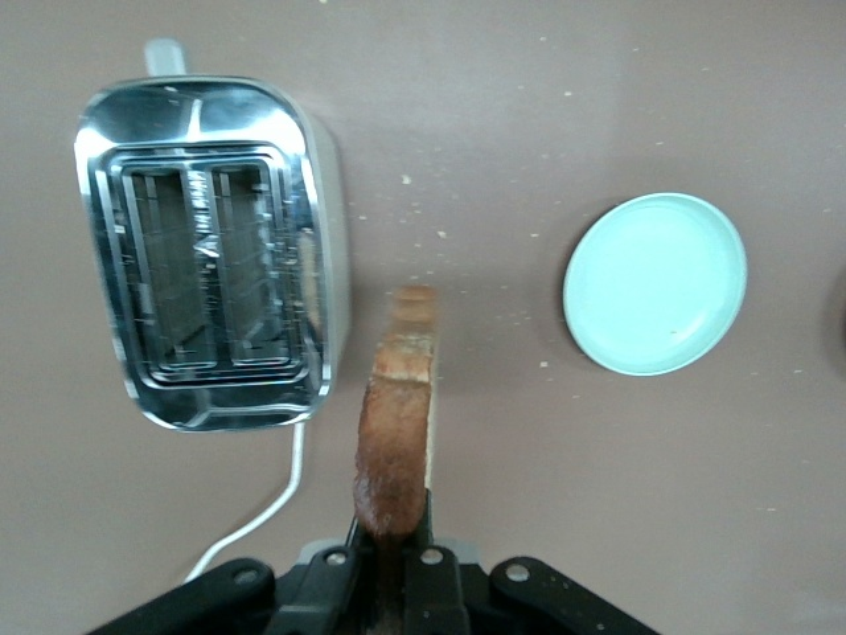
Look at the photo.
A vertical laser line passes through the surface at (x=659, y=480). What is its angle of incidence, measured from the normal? 0°
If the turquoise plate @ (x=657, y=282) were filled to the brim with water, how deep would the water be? 0.015 m
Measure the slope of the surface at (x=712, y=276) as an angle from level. 14°
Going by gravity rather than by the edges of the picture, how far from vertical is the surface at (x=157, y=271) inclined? 12°
